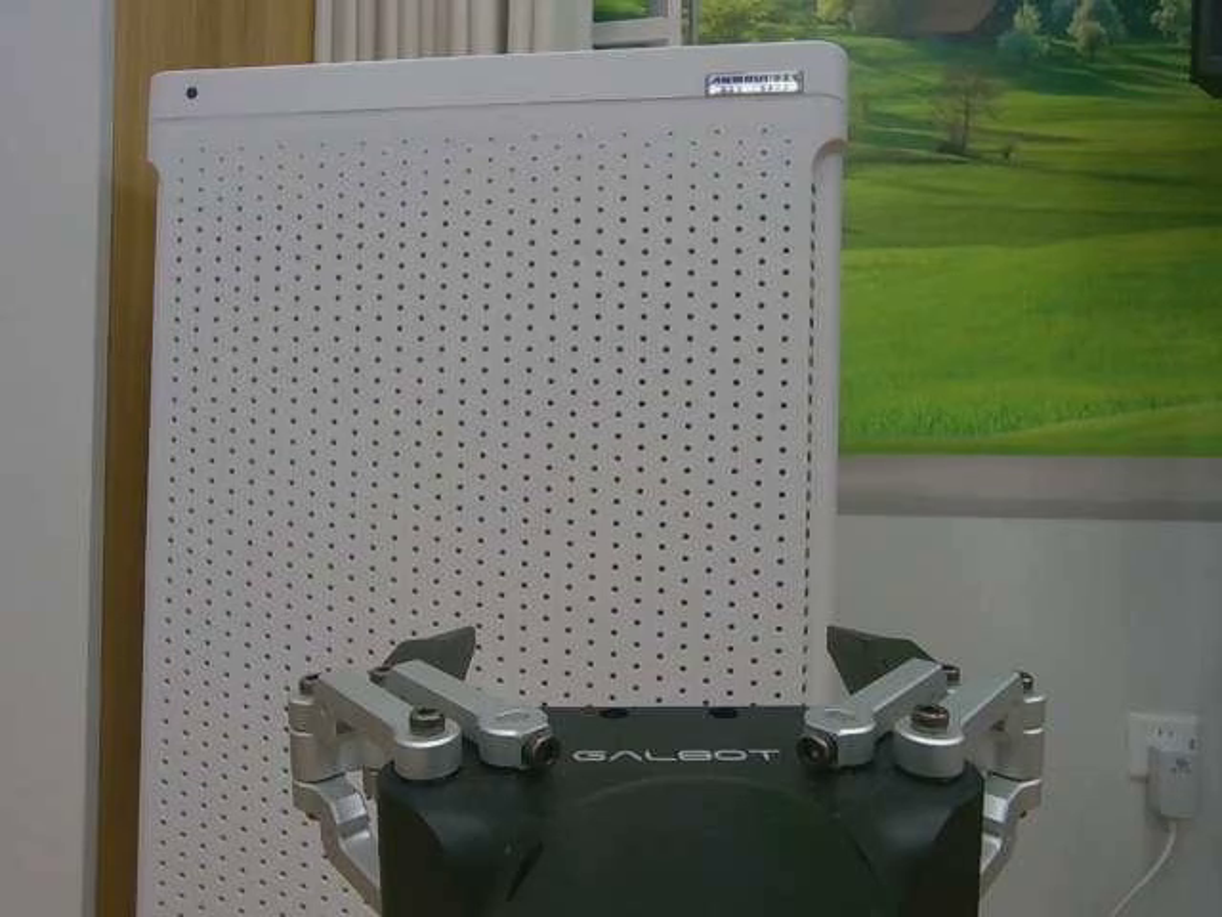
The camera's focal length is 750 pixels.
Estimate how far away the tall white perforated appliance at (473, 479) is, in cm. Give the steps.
True span: about 53.6 cm
Opposite edges: (152, 475), (833, 485)
Span in the image = sqrt((833 - 152)^2 + (485 - 475)^2) = 681 px
Depth = focal length * true span / span in the image = 750 * 53.6 / 681 = 59.0 cm
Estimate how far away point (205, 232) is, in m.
0.599
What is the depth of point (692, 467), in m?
0.546
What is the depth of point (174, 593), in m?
0.597
